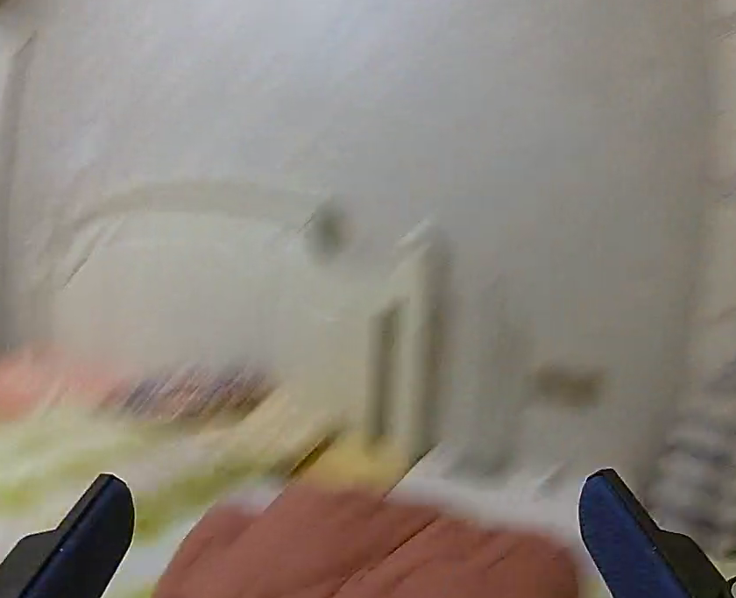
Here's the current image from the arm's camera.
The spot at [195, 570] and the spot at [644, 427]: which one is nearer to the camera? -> The spot at [195, 570].
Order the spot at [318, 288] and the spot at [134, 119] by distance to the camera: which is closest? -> The spot at [318, 288].
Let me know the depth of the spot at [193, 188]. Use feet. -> Approximately 5.1 feet.
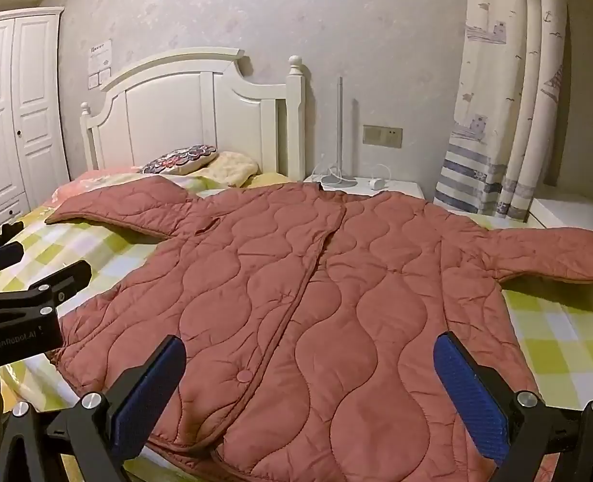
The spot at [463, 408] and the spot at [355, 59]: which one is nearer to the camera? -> The spot at [463, 408].
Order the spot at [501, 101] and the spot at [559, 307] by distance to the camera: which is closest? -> The spot at [559, 307].
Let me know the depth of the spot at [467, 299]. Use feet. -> Approximately 0.9 feet.
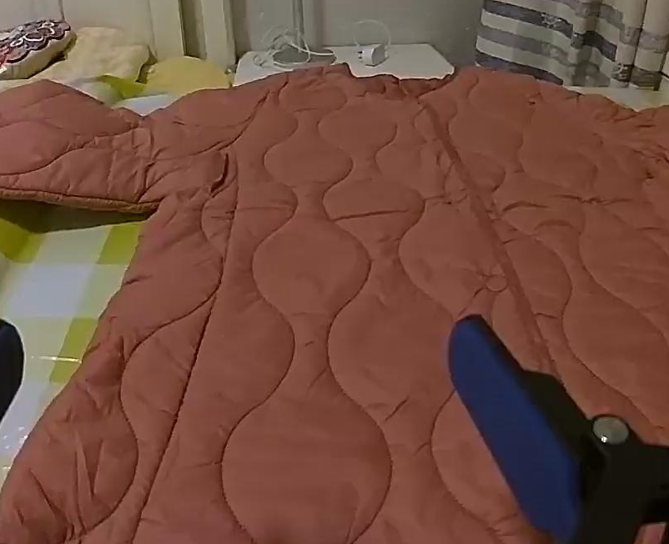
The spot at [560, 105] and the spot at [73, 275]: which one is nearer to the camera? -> The spot at [73, 275].
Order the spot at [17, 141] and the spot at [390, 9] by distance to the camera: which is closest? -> The spot at [17, 141].
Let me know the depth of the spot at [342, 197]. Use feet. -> Approximately 1.3 feet.
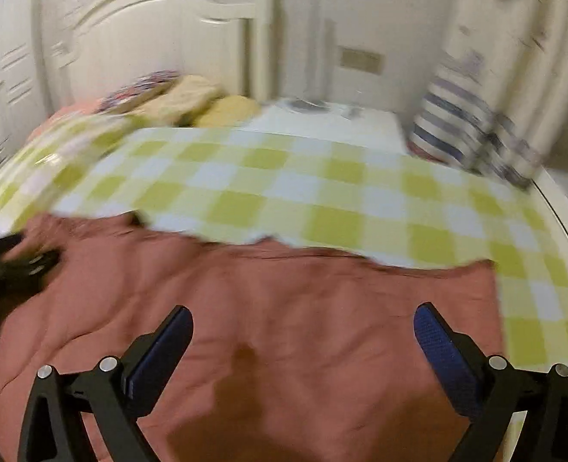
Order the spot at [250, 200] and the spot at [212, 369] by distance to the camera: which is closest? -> The spot at [212, 369].
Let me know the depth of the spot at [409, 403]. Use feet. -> Approximately 0.4 feet.
